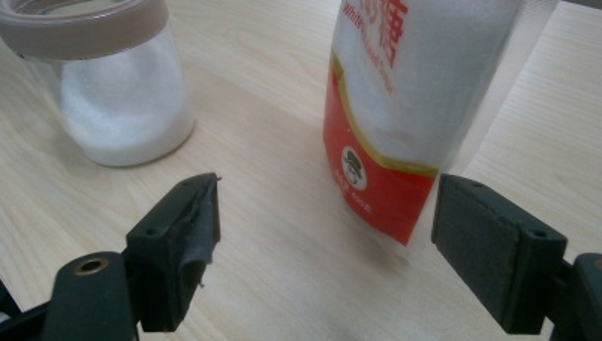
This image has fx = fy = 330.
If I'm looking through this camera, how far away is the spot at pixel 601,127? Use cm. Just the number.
24.3

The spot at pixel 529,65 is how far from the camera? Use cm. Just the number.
30.3

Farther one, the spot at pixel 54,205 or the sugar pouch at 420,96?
spot at pixel 54,205

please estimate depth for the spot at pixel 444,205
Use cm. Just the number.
9.5

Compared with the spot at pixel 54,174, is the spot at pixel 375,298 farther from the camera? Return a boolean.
False

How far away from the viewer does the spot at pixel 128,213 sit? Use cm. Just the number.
18.5

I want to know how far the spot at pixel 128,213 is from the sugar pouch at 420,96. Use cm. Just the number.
16.7

